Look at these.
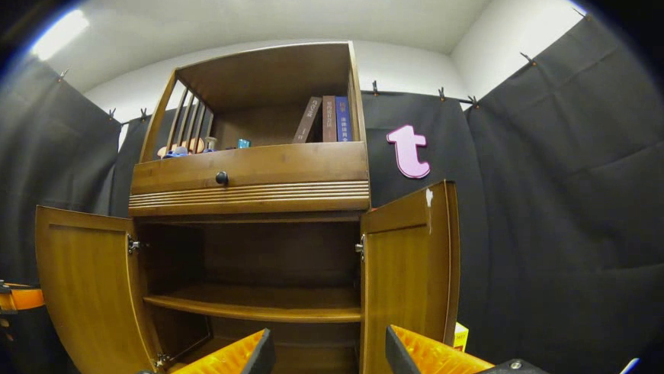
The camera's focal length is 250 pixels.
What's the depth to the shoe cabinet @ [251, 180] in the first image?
17.8 inches.
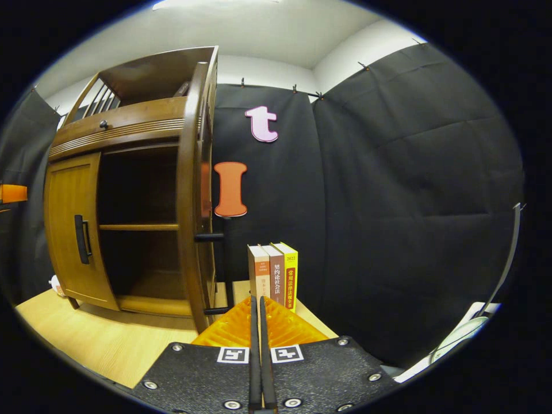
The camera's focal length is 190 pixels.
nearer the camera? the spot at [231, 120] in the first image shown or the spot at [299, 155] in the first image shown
The spot at [299, 155] in the first image shown.
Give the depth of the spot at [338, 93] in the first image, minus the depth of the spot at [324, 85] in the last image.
-33.4 inches.
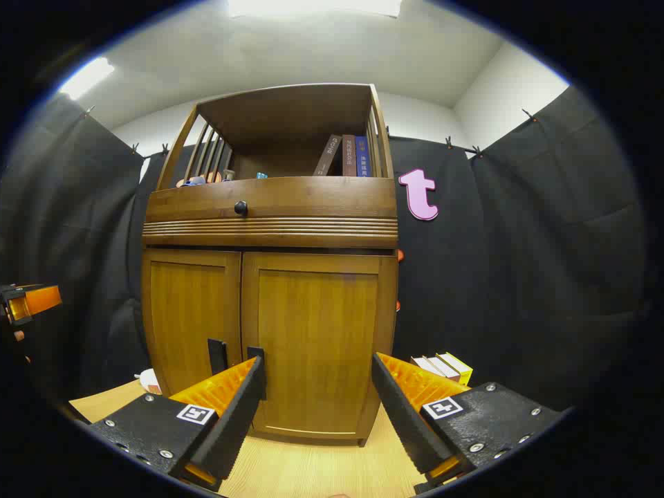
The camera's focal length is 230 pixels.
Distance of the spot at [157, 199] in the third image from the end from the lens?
17.2 inches.
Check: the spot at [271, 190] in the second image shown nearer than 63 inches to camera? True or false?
True.
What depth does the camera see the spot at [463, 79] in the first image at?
78.0 inches.
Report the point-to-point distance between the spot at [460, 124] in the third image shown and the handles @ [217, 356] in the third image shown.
111.6 inches.
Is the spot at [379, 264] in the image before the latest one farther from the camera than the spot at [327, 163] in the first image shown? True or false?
True.
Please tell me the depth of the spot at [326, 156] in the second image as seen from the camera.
43.8 inches.
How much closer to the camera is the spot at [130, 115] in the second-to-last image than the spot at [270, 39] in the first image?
68.9 inches.
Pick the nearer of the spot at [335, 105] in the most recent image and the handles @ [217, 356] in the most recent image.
The handles @ [217, 356] in the most recent image.
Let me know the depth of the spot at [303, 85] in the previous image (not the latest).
69.0 inches.
